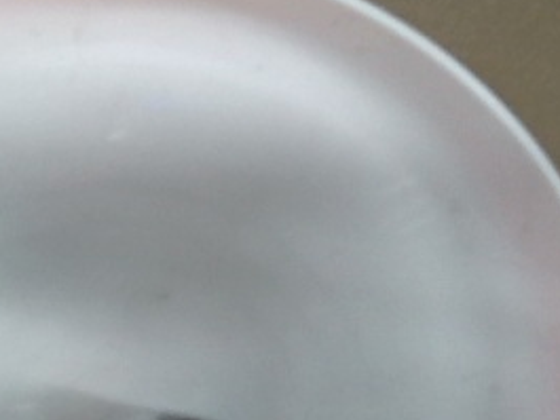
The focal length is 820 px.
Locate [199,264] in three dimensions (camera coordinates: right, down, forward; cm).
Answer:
(-1.5, 1.0, 15.4)

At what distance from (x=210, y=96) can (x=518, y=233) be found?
6.0 centimetres

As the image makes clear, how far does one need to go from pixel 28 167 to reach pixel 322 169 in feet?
0.176

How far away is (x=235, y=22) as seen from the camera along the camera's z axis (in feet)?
0.461

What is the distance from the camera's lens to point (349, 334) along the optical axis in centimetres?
15.9

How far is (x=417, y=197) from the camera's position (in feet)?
0.503

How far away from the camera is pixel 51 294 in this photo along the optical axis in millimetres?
151

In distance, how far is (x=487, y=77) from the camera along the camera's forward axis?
0.516 ft

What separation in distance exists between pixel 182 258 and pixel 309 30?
0.048 m

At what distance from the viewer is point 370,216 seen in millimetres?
154

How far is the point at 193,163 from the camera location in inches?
5.88

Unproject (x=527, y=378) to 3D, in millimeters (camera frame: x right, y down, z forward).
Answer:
(46, 32, 159)

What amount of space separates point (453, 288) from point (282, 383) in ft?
0.122

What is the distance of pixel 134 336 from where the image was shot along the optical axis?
0.155 metres

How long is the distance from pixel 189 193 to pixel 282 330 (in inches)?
1.27

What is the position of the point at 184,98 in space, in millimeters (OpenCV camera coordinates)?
(-17, -20, 146)

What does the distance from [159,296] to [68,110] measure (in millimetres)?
39

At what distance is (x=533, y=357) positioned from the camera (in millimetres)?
157
